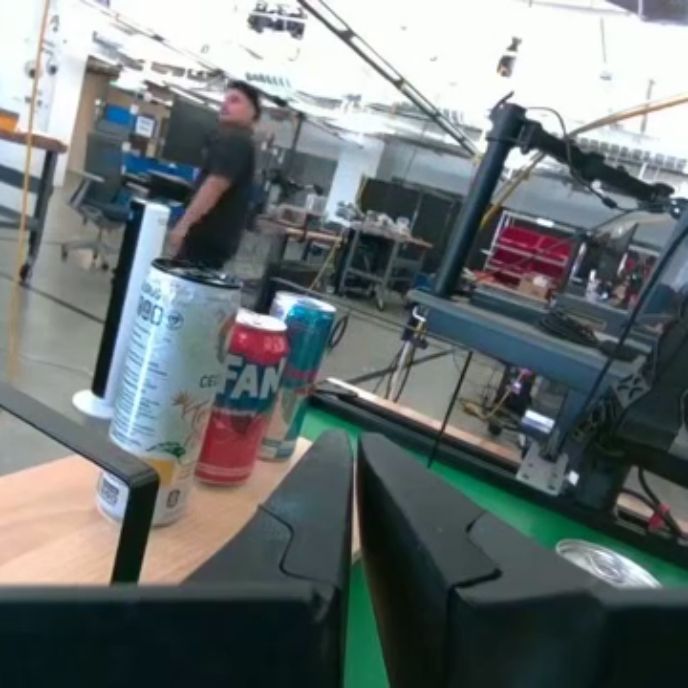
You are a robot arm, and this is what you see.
### How far should the hand move laterally to line up with the red Fanta can at (257, 360)?
From here, 3.7 centimeters left.

### How far would the fingers have to move in a straight line to touch the blue can at (306, 314)?
Around 37.2 centimeters, I'd say.

### Compute the distance along the gripper's forward axis from the finger tips to the red Fanta can at (257, 360).
Something like 27.3 centimeters.

